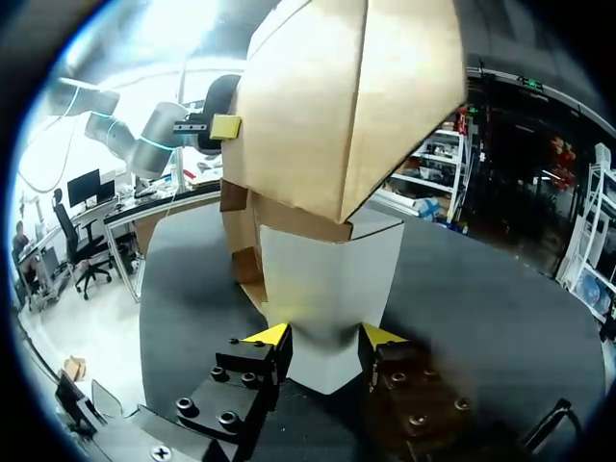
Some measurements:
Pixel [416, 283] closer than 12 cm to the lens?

no

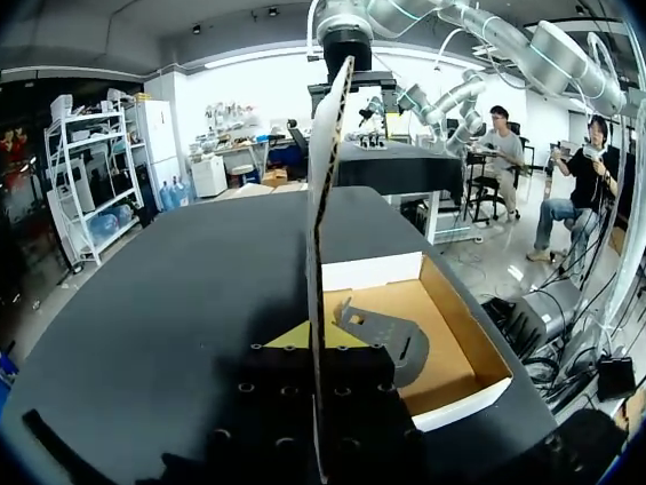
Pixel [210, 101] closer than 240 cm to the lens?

no

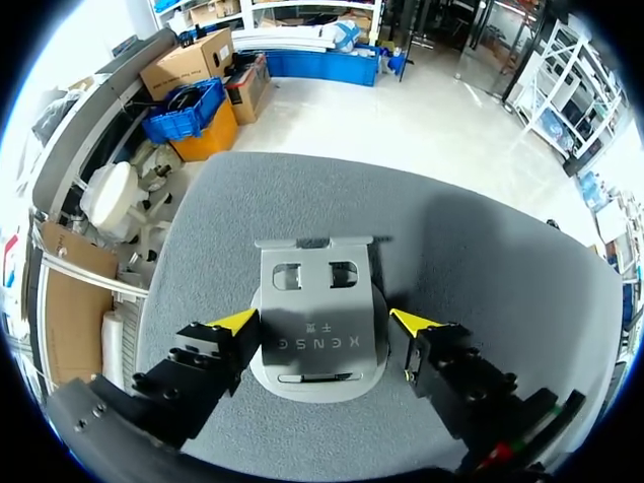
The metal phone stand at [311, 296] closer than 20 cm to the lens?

yes

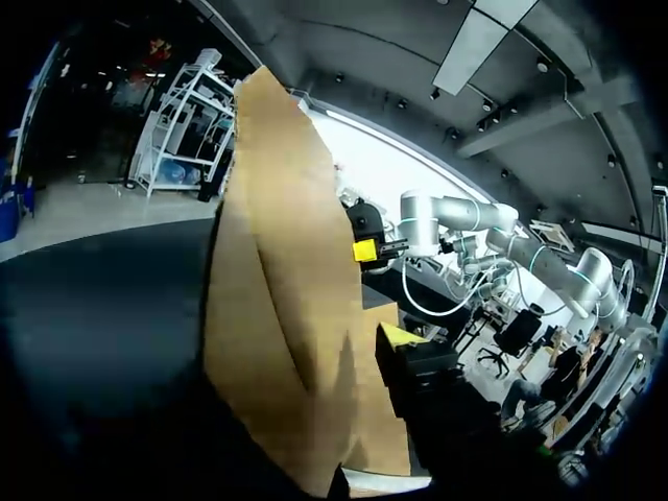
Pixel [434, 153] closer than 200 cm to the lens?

no

